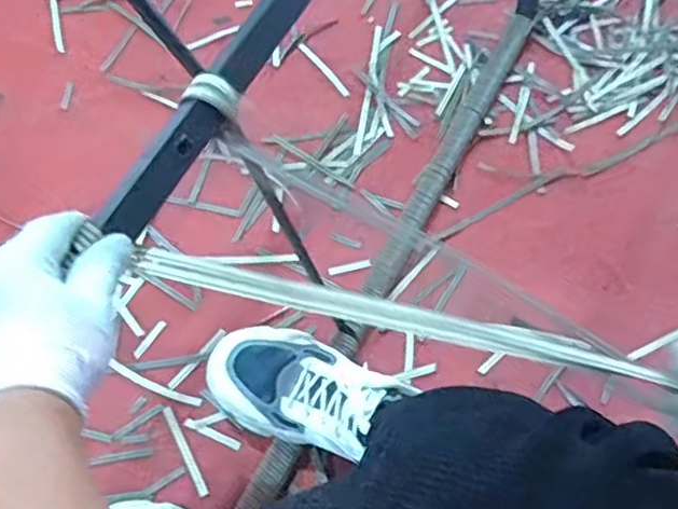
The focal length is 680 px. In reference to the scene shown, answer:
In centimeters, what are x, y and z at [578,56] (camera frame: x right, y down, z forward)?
(31.8, -26.3, 91.5)

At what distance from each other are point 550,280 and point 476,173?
0.513 feet

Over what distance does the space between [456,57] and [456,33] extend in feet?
0.12

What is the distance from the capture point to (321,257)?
780 mm

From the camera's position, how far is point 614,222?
83.0 centimetres

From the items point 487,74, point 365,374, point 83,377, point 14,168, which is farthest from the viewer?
point 487,74

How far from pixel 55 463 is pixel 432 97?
0.71m

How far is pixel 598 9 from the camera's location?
3.084 ft

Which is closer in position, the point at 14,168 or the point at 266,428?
the point at 266,428

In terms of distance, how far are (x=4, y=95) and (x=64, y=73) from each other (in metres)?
0.07

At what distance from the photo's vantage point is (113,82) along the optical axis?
0.84 m

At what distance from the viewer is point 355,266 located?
2.567 ft

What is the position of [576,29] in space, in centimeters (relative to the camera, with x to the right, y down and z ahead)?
(32.2, -30.5, 93.3)

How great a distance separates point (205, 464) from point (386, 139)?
0.44m

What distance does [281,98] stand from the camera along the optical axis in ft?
2.82

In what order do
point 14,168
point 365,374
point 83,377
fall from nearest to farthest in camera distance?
point 83,377 < point 365,374 < point 14,168

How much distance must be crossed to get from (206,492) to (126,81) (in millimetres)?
501

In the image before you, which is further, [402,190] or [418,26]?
[418,26]

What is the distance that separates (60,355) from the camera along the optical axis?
299 millimetres

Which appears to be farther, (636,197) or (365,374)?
(636,197)

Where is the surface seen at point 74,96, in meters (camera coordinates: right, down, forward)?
(-0.323, -0.193, 0.823)

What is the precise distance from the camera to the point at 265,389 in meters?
0.63

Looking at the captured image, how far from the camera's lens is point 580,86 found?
89.7 centimetres
